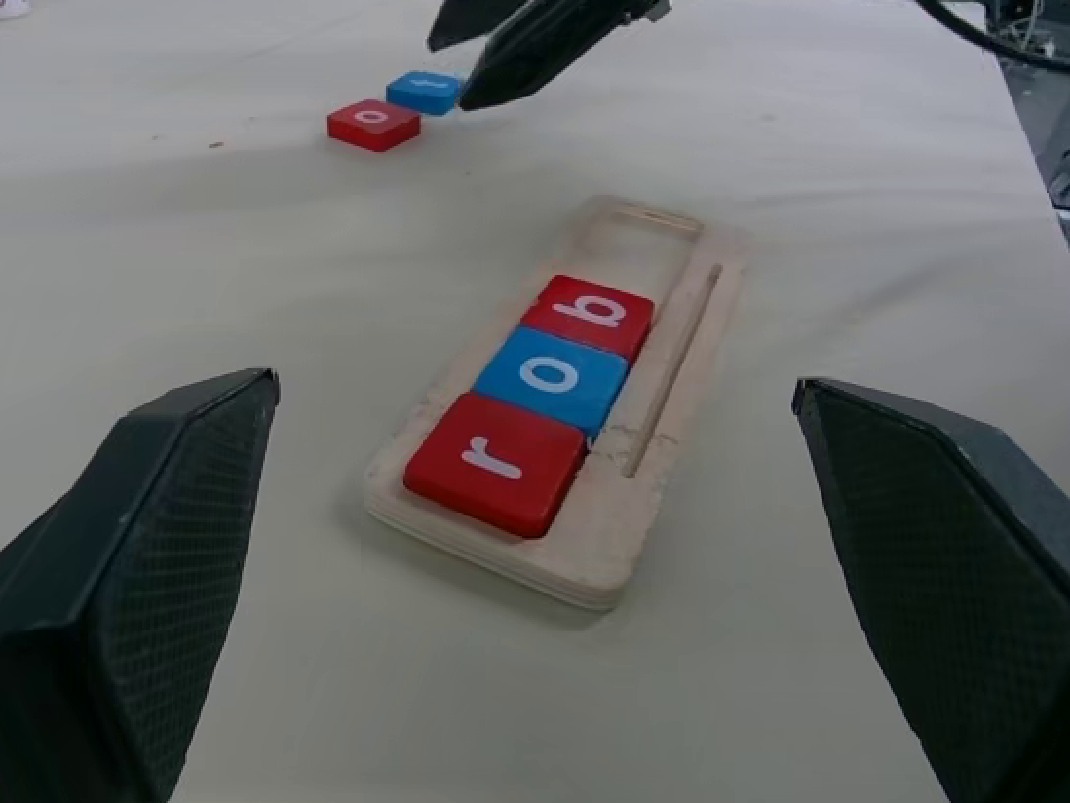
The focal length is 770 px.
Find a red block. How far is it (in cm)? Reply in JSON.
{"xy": [499, 464], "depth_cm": 17.5}
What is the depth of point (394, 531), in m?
0.18
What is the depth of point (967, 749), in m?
0.07
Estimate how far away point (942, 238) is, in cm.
31.2
